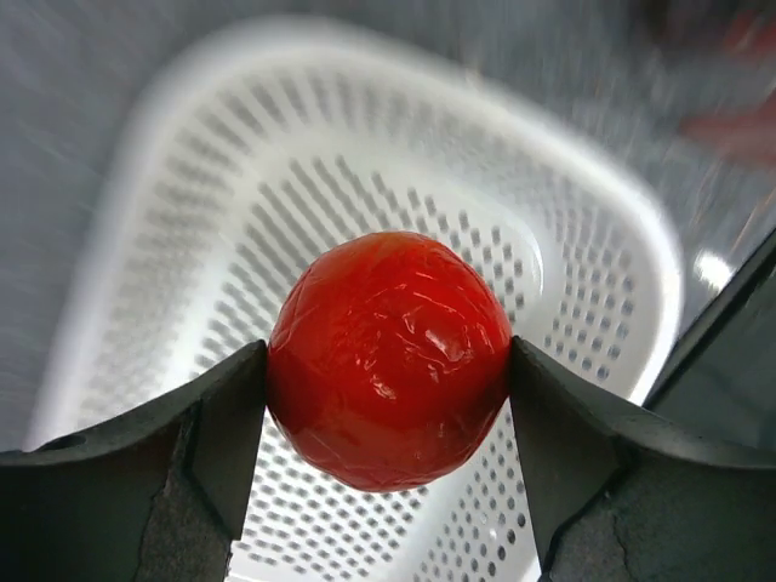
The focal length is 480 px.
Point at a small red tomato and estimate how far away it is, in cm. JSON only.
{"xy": [386, 360], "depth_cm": 11.5}
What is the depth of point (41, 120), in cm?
24.2
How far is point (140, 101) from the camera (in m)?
0.244
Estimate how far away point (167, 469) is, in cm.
7.9
